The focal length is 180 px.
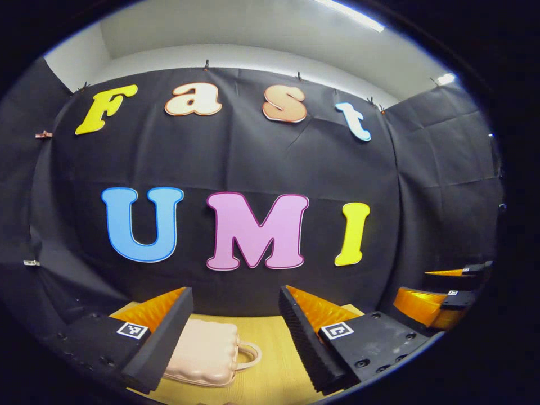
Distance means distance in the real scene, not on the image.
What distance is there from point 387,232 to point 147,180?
1064mm

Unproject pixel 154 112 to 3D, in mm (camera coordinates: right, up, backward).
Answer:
(-471, 452, -569)

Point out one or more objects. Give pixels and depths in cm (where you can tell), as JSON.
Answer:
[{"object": "booth wall", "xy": [237, 163], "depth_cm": 60.9}, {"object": "suitcase", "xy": [207, 354]}, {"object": "table", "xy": [271, 378]}]

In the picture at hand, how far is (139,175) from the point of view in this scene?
1.703 feet

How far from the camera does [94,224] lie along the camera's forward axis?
44.1cm

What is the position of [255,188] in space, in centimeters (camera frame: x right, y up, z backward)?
(-5.0, 5.5, -60.9)

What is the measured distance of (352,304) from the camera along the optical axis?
0.684 m

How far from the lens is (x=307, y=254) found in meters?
0.640

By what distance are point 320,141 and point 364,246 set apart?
1.763 ft

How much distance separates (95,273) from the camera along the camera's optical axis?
44.9 cm

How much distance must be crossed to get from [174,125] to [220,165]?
29.0cm

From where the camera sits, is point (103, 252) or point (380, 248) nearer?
point (103, 252)

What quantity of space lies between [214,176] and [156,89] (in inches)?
24.90

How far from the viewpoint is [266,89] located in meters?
0.704

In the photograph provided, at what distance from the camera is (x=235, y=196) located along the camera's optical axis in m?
0.588

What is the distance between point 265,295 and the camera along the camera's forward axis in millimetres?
609

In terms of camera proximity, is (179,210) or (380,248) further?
(380,248)
